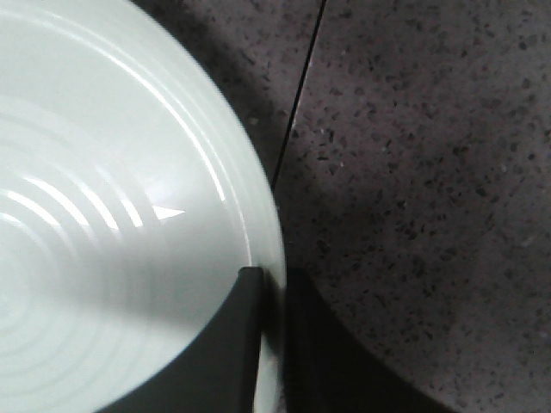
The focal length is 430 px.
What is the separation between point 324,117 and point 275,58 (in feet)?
0.076

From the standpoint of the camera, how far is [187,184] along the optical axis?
12.3cm

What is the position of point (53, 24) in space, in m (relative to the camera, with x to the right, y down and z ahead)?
(-0.060, -0.045, 0.116)

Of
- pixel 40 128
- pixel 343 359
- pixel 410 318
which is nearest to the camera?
pixel 343 359

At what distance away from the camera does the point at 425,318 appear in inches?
5.64

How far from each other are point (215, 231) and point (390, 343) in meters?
0.071

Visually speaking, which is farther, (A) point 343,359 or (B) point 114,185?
(B) point 114,185

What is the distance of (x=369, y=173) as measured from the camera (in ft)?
0.443

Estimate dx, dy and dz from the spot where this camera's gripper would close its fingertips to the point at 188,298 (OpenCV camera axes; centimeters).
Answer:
(-2.7, 0.3, 1.2)

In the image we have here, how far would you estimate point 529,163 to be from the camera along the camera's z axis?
13.6 centimetres

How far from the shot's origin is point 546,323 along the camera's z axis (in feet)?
0.474

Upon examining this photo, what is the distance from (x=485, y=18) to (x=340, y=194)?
6.7 cm

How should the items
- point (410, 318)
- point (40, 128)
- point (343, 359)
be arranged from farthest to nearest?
1. point (410, 318)
2. point (40, 128)
3. point (343, 359)

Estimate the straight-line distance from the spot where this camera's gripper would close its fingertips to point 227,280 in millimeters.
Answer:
18

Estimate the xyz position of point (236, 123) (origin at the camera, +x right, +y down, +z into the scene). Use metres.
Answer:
(-0.010, -0.017, 0.106)

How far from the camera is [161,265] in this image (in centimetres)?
13.0

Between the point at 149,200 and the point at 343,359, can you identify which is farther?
the point at 149,200

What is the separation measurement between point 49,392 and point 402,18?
161 mm

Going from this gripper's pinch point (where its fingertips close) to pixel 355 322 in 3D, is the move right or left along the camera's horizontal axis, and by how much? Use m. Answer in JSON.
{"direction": "right", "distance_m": 0.027}

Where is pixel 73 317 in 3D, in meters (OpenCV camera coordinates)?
(-0.062, 0.039, 0.133)

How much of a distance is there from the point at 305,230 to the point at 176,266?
4.2cm

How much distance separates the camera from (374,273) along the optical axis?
14.0cm

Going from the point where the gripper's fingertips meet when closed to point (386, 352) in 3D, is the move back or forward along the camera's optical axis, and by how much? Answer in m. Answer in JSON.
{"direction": "forward", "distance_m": 0.024}

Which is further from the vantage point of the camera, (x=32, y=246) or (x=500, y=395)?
(x=500, y=395)

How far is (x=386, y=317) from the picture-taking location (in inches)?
5.63

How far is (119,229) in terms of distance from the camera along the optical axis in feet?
0.420

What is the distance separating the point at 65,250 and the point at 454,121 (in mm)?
125
